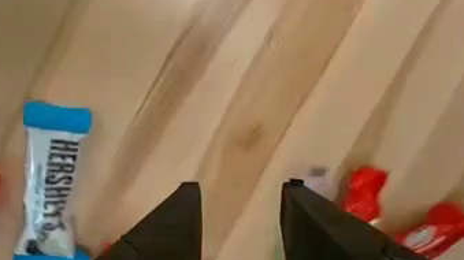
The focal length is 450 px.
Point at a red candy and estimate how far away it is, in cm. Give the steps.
Location: (449, 226)
Endpoints: (428, 212), (447, 248)
Size in pixels = sqrt((447 - 428)^2 + (248 - 212)^2) = 41 px
Physical size: about 2.6 cm
Distance = focal length * physical size / size in pixels = 450 * 2.6 / 41 = 28.5 cm
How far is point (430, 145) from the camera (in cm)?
29.3
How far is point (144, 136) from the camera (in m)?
0.247
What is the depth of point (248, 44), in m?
0.245
